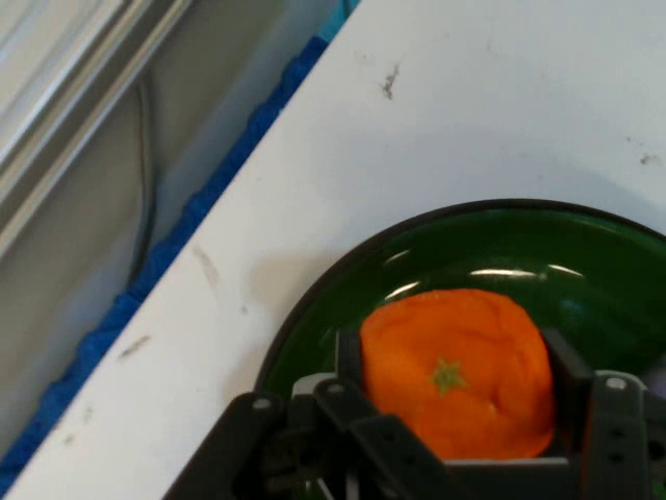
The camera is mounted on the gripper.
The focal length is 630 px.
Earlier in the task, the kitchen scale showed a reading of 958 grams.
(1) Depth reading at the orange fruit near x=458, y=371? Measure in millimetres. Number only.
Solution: 155
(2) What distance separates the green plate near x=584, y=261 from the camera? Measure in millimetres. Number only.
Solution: 267
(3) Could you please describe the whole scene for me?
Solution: A black gripper is around an orange, fruit-like object with a small green star-shaped mark, above a shiny dark green dish. The dish sits on a white surface with some scuff marks. A blue strip runs along the edge of the surface, with metal rails and a cable beyond it.
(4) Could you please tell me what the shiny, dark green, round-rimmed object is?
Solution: A dish or shallow bowl.
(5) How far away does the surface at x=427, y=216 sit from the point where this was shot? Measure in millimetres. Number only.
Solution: 277
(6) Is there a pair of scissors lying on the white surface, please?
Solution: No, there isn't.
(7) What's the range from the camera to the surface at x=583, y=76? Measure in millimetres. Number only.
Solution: 298
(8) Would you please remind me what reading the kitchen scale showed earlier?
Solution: The kitchen scale showed 958 grams.
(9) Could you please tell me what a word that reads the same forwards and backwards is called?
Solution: A word that reads the same forwards and backwards is called a palindrome.
